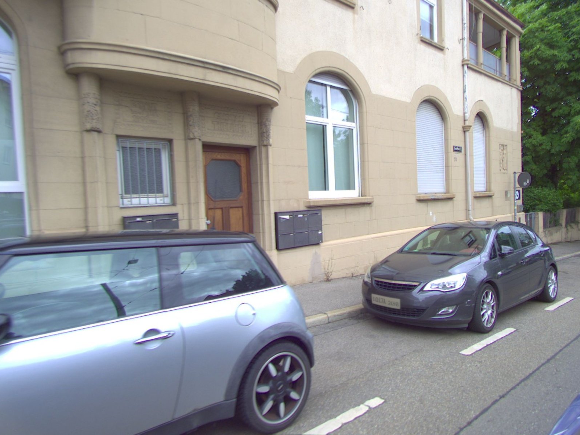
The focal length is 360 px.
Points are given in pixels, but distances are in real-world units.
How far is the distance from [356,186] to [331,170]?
0.93 m

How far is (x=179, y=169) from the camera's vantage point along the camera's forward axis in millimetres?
5640

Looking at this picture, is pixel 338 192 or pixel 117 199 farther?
pixel 338 192

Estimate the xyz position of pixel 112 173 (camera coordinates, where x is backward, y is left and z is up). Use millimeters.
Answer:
(-5081, 2447, 595)

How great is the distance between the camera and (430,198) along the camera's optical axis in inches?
399

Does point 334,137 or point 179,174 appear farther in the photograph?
point 334,137

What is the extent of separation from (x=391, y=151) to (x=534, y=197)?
12.3 m

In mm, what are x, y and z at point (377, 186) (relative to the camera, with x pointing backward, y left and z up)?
(-8663, -2137, 733)

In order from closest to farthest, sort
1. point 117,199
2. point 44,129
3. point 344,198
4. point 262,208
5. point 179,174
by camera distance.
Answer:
point 44,129 < point 117,199 < point 179,174 < point 262,208 < point 344,198

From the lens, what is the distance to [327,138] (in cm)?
797

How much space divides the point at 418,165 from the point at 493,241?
5.17m

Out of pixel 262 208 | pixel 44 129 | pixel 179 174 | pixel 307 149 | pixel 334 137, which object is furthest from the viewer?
pixel 334 137

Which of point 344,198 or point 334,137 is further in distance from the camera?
point 334,137

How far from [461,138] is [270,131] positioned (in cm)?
762

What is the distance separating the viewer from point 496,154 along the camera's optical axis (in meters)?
12.9

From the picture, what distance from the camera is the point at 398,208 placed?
9.18 metres

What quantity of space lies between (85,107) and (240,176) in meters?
2.68

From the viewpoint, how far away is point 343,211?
7.95 meters

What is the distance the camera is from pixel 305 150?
7904 mm

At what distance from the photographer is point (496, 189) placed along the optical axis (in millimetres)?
12921

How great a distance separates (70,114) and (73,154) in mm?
504

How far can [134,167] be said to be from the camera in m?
5.41

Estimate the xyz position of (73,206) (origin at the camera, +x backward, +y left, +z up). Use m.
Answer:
(-4.78, 2.81, 0.15)
